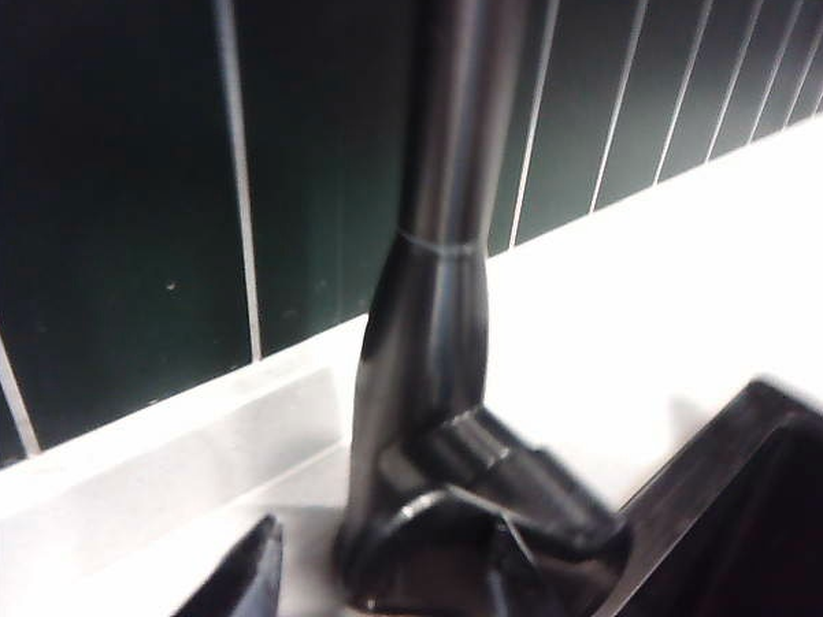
How far across, left or right, is the black basin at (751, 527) from the jaws?
18.1 cm to the right
If we only count the gripper's forward direction, how far is the black basin from the fingertips?
roughly 18.1 cm
